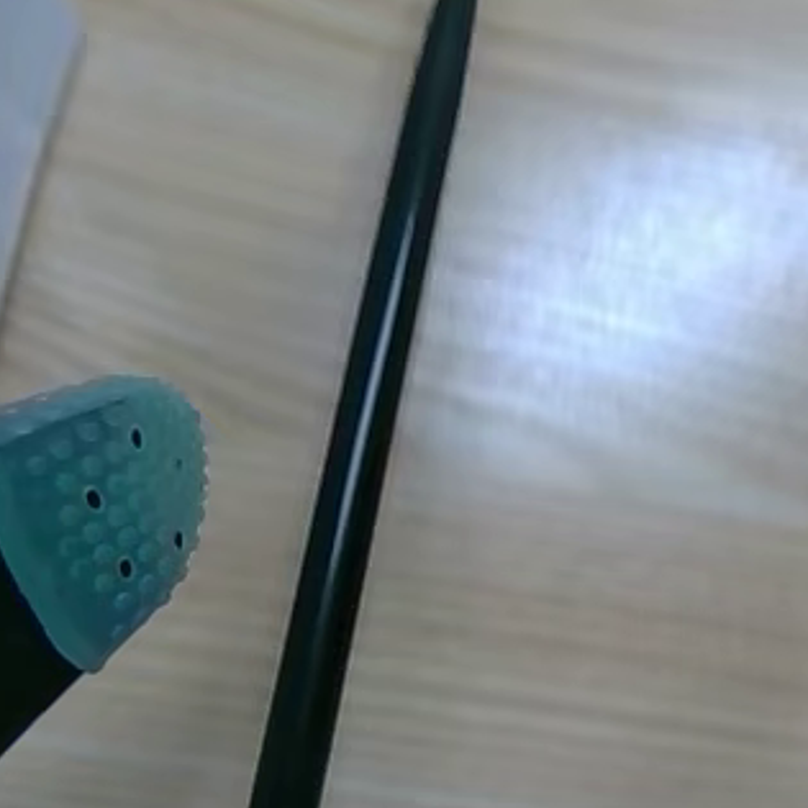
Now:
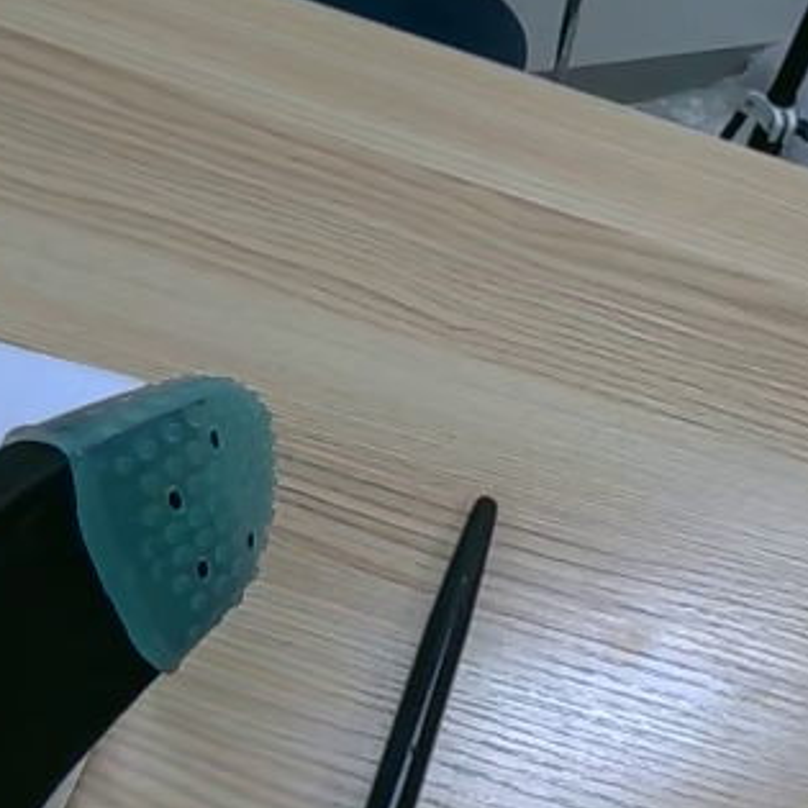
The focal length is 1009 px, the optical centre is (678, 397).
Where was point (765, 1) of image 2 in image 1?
out of view
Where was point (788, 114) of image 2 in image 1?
out of view
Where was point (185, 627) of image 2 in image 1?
on the gripper
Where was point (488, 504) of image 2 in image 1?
out of view
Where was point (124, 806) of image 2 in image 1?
[65, 329]
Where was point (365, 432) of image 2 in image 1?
out of view
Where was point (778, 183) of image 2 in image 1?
out of view
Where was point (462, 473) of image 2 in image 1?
out of view
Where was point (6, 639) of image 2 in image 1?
on the gripper
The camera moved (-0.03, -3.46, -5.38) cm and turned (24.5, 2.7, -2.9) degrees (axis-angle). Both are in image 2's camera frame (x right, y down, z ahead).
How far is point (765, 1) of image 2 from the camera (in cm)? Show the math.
Match in image 1: out of view, so can't triangulate
Estimated depth ~ 149.1 cm
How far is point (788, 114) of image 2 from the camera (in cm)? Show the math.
Match in image 1: out of view, so can't triangulate
Estimated depth ~ 119.9 cm
